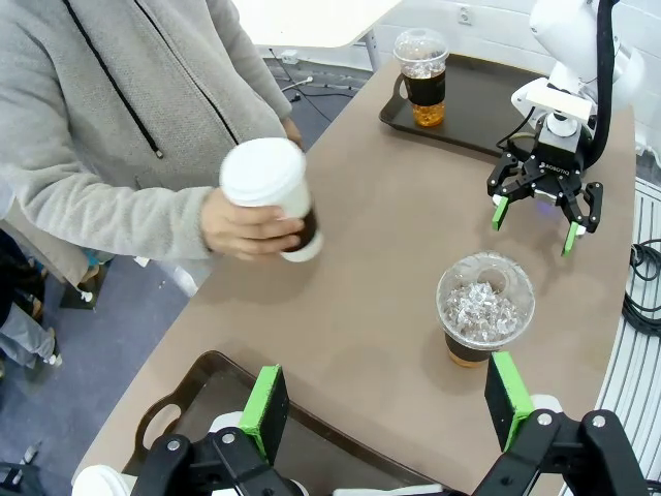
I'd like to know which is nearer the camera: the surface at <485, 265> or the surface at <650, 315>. The surface at <485, 265>.
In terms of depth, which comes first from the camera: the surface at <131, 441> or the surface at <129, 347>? The surface at <131, 441>.
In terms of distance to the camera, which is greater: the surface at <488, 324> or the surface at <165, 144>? The surface at <165, 144>.
